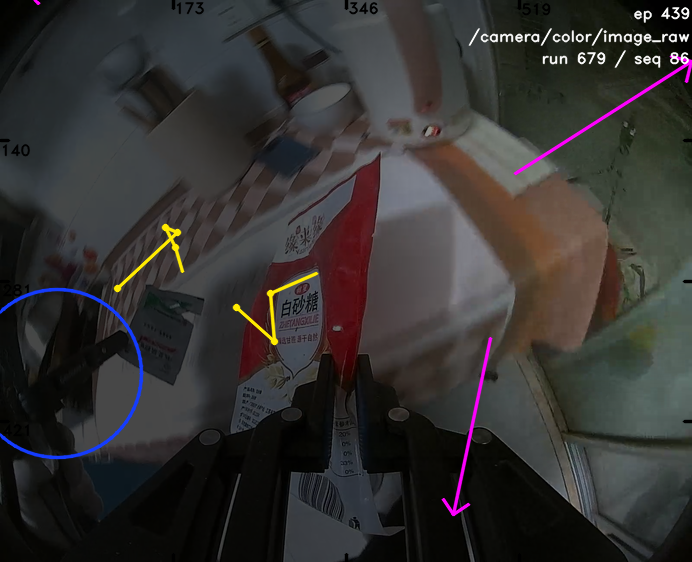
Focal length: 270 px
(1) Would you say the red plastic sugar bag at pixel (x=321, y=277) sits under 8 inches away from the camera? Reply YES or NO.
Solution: YES.
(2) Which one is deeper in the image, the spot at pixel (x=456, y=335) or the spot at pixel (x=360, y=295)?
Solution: spot at pixel (x=456, y=335)
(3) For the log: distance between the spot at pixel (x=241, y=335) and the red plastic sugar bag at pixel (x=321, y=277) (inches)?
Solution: 6.2
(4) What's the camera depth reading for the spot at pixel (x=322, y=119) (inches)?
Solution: 13.3
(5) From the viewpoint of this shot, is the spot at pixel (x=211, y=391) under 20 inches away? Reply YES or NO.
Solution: YES.
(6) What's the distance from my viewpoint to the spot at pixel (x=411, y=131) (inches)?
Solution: 10.2
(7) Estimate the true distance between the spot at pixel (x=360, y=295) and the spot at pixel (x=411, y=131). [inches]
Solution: 9.6
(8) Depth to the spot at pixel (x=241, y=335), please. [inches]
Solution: 9.9
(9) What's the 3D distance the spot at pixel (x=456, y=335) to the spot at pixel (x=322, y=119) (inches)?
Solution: 13.7
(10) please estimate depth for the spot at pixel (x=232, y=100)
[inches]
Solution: 16.5
